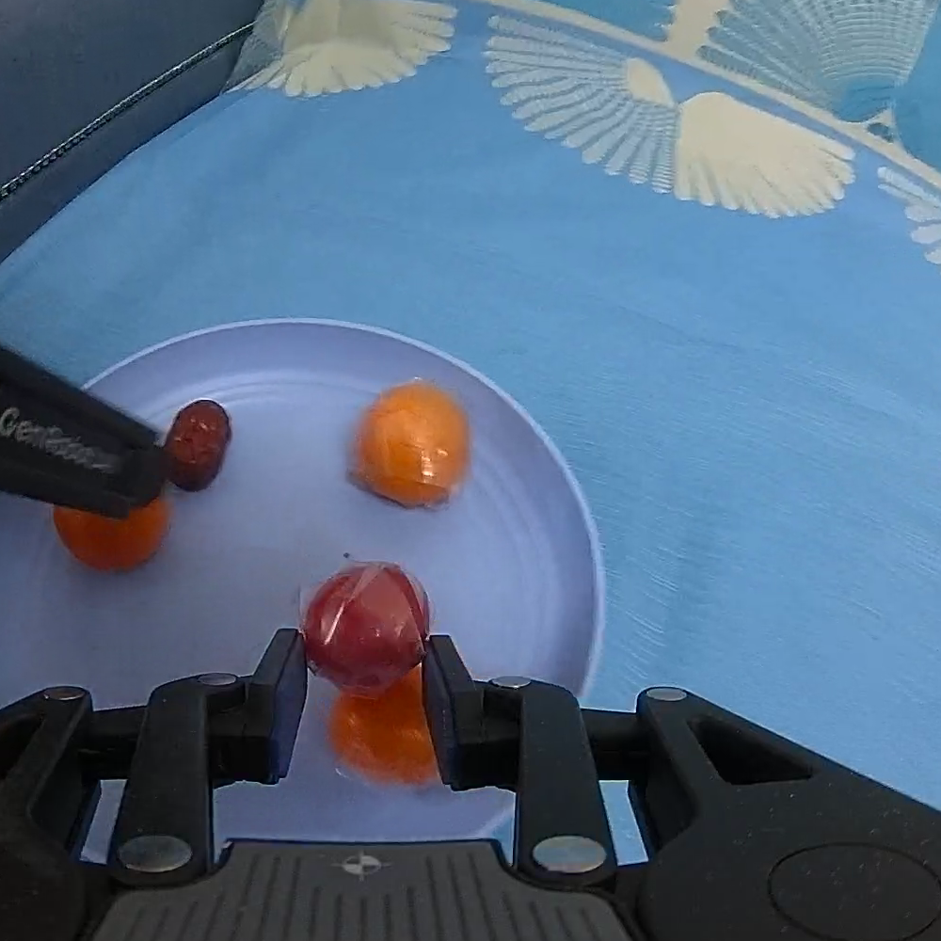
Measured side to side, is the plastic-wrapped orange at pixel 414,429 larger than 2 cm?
yes
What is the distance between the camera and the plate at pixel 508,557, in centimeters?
Estimated at 22.2 cm.
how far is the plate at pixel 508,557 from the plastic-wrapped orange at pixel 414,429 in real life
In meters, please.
Estimated: 0.051 m.
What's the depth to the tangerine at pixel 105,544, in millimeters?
210 mm.
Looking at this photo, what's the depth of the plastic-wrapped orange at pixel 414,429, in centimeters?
Approximately 22.4 cm.
